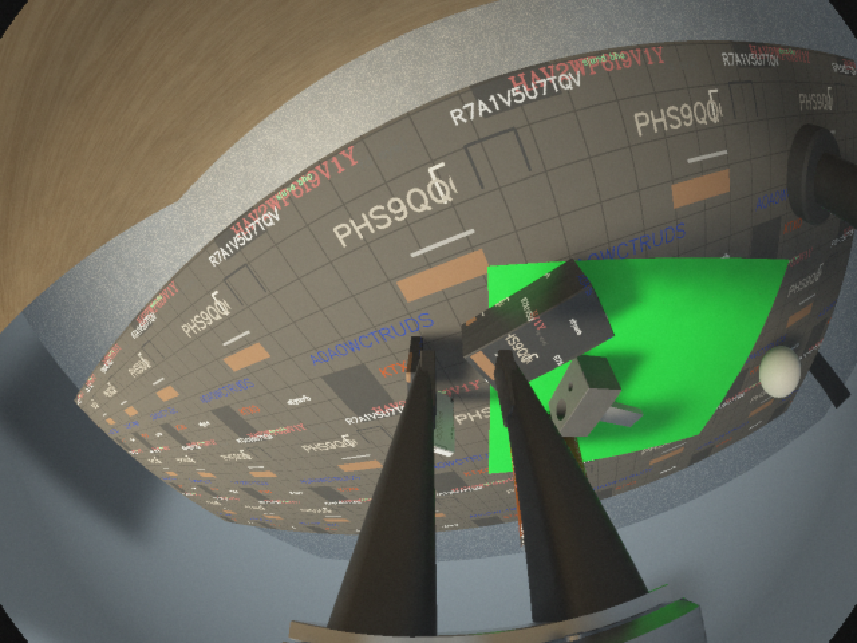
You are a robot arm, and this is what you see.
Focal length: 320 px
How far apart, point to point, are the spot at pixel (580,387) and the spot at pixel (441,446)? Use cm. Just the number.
11.2
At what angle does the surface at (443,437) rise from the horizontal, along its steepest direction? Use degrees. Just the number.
90
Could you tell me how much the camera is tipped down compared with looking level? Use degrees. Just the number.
54
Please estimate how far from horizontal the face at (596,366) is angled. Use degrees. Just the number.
90
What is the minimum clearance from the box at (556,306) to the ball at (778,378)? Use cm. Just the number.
26.4
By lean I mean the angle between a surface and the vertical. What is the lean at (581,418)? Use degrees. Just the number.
90
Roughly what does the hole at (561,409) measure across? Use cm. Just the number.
1.8
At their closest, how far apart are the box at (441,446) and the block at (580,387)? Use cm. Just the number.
8.7
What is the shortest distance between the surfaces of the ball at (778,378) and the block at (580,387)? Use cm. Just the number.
23.3
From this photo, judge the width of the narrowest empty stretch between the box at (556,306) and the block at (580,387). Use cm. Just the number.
3.3
